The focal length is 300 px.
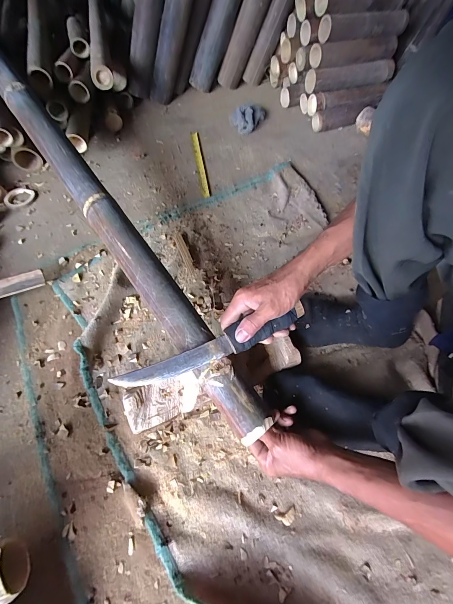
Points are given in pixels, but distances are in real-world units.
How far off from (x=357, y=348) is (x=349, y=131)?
694mm

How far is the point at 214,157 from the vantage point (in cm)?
88.3

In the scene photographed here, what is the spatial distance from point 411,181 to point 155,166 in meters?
0.770

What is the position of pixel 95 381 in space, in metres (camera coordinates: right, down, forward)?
(-0.239, 0.146, 0.555)

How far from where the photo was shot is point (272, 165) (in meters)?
0.855

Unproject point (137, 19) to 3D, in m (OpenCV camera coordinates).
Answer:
(-0.260, -0.822, 0.881)

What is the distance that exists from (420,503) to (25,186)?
3.458 ft

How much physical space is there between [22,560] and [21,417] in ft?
0.783

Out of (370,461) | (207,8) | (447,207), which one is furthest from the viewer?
(207,8)

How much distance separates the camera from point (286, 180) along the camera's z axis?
805 mm

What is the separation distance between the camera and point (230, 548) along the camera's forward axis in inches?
17.02

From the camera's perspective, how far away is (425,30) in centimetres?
88.4

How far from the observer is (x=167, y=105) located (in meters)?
1.008

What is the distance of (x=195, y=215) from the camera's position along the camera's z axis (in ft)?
2.492

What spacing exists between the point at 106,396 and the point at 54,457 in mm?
118

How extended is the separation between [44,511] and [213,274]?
0.497 meters

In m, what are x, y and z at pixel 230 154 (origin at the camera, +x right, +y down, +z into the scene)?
(0.011, -0.430, 0.883)

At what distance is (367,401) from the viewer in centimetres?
46.1

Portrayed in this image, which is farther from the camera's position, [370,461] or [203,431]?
[203,431]

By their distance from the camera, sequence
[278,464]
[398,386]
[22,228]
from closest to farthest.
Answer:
[278,464]
[398,386]
[22,228]

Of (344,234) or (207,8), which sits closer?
(344,234)

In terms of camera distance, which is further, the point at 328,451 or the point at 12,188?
the point at 12,188

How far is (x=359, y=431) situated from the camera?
458 millimetres
